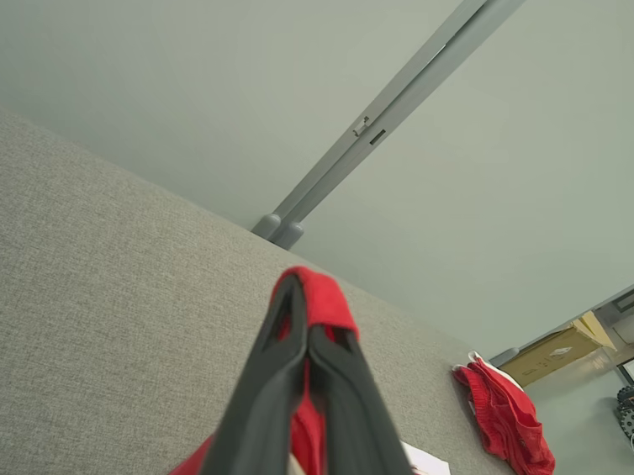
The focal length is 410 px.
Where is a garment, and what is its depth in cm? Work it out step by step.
Position in the image: (512, 430)
Opposite edges: (480, 433), (535, 409)
Span in the image = √((535 − 480)² + (433 − 409)²) = 60 px
Actual span ≈ 6.9 cm
Depth = focal length × actual span ÷ span in the image = 410 × 6.9 ÷ 60 = 47.1 cm
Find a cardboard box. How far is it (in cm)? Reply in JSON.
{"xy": [579, 339], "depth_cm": 130.6}
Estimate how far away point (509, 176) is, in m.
0.780
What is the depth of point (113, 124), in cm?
61.2
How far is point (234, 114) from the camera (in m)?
0.628
